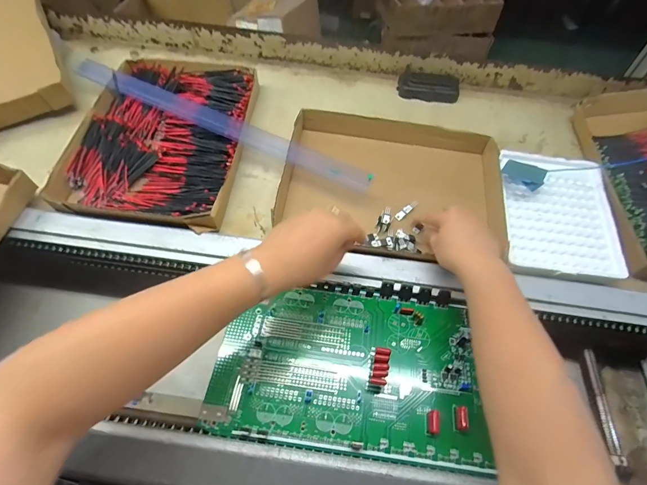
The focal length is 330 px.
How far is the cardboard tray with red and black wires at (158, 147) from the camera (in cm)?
50.7
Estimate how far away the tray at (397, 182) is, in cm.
47.3
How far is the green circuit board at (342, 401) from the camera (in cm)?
36.3
